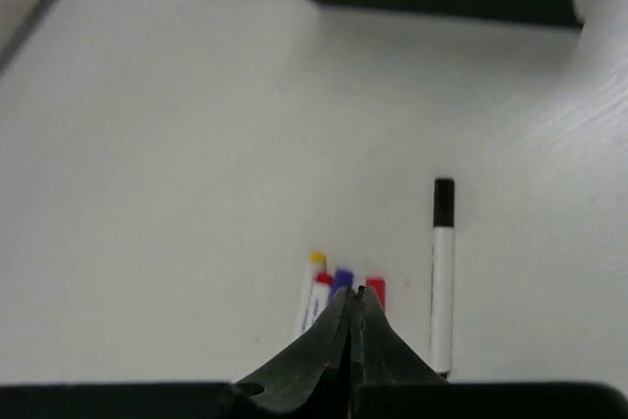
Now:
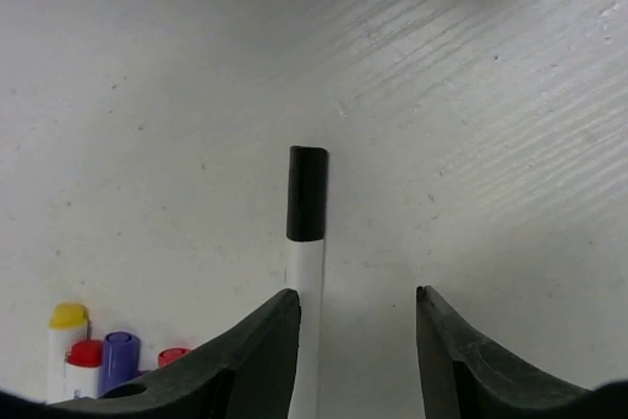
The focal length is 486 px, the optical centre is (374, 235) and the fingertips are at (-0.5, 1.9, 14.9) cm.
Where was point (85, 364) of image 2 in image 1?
[323, 283]
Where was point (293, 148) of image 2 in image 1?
[436, 180]
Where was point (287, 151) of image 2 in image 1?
[434, 181]
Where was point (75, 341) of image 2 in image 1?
[318, 271]
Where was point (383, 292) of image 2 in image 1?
[489, 254]
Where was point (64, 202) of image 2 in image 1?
[319, 200]
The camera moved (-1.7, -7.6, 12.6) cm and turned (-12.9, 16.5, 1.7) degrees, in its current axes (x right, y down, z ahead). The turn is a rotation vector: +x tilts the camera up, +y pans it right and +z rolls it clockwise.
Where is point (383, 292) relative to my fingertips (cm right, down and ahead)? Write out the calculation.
Match in image 1: (489, 254)
Lens distortion: small
With the camera's turn undone = (489, 254) rotated by (12.9, -16.5, -1.7) degrees = (346, 142)
Disparity in y = 142 - 292 = -150 px
Pixels from centre = 142 - 235 = -93 px
Depth = (focal length * move down - pixels from centre * move ahead) / disparity = (486 * (-7.6) - (-93) * 12.6) / (-150) = (-3693.6 - (-1171.8)) / (-150) = -2521.8 / (-150) = 16.8 cm
Right of the camera = (x - centre x) * depth / focal length = (383 - 374) * 16.8 / 486 = 0.3 cm
Down from the camera = (y - centre y) * depth / focal length = (292 - 235) * 16.8 / 486 = 2.0 cm
From the fingertips = (right, down, depth) - fingertips = (0.3, 2.0, 16.8) - (-0.5, 1.9, 14.9) = (0.8, 0.1, 1.9) cm
If I closed now, would that point be between the fingertips? maybe
